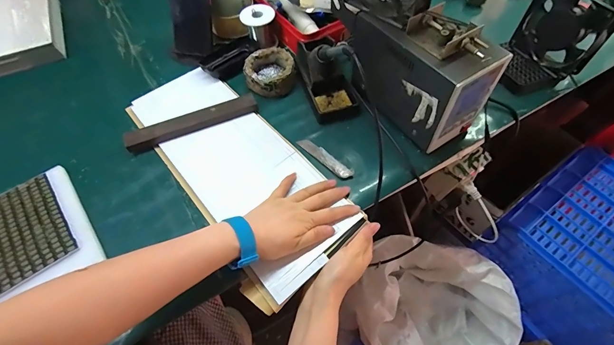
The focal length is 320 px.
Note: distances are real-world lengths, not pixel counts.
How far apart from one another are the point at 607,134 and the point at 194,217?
137.9 cm

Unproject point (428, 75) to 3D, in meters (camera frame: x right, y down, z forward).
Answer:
(0.151, -0.120, 0.397)

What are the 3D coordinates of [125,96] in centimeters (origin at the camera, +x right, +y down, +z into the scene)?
(-32.0, -13.4, 56.1)

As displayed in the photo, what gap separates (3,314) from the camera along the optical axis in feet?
0.800

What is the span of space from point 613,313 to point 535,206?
24.4cm

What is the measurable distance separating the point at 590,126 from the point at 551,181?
48.0 cm

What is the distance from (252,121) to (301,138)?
0.278ft

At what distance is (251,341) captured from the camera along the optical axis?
2.901ft

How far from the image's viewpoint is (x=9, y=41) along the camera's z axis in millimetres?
577

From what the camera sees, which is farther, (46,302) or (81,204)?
(81,204)

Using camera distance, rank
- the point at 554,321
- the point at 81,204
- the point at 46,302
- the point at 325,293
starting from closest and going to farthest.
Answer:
the point at 46,302 < the point at 325,293 < the point at 81,204 < the point at 554,321

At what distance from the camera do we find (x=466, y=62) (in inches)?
15.01

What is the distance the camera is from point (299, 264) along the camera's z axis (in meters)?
0.390

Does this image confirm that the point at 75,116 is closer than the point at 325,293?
No

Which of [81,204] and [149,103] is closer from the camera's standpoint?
[81,204]

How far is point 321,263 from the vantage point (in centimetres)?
39.2

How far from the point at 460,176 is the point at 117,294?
497 millimetres

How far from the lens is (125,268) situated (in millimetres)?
300

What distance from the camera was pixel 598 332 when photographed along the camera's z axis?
0.695m

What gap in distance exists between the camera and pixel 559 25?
511 mm

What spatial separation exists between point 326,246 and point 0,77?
0.660 metres

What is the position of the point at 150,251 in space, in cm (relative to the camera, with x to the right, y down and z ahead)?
(-15.8, 8.0, 32.2)

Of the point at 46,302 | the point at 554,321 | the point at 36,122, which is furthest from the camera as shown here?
the point at 554,321
